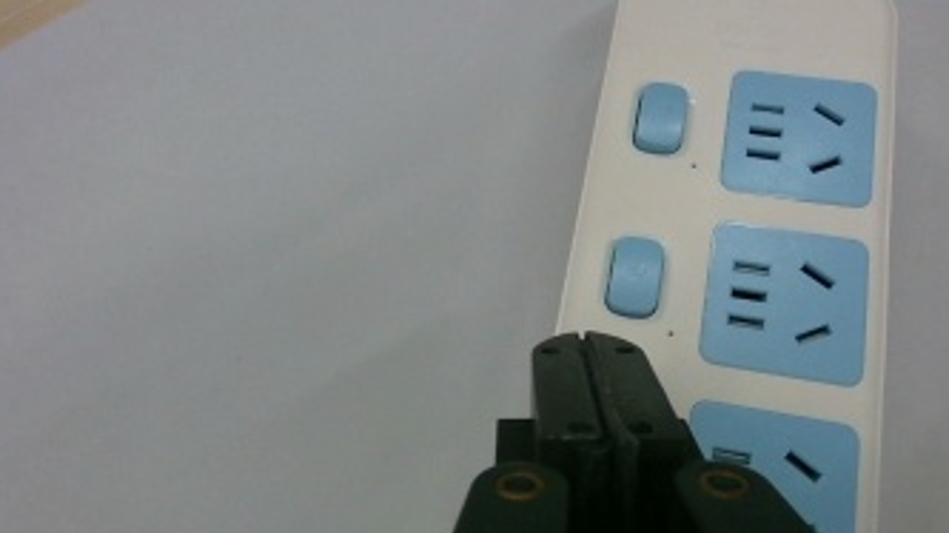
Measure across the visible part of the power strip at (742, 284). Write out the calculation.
Actual size ≈ 6.9 cm
Edges: (569, 278), (885, 289)
Size in pixels = √((885 − 569)² + (289 − 278)²) = 316 px
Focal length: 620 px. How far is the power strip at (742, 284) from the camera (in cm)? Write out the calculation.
Depth = focal length × actual size / size in pixels = 620 × 6.9 / 316 = 13.5 cm
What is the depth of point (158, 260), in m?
0.186
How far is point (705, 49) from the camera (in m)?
0.156
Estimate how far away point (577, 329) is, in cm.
13.8
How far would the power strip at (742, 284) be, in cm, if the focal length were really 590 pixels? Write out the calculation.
Depth = focal length × actual size / size in pixels = 590 × 6.9 / 316 = 12.9 cm
